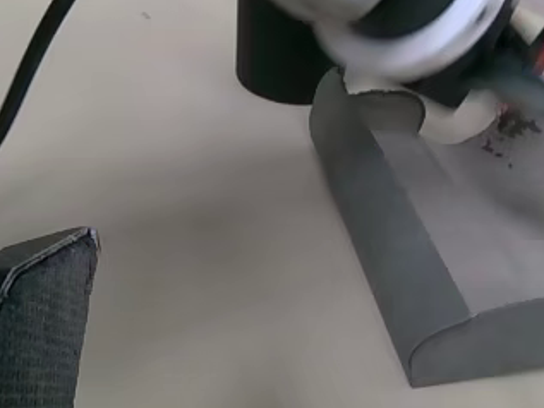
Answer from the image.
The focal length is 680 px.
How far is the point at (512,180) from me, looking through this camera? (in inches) I'd say 12.5 inches.
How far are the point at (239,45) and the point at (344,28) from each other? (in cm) About 17.9 centimetres, straight-line.
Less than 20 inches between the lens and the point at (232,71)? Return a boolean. true
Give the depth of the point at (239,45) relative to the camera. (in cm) The point at (239,45) sits about 36.0 centimetres away.
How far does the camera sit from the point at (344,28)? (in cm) The camera is 18.8 centimetres from the point at (344,28).
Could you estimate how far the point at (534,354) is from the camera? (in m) I'd estimate 0.219 metres.
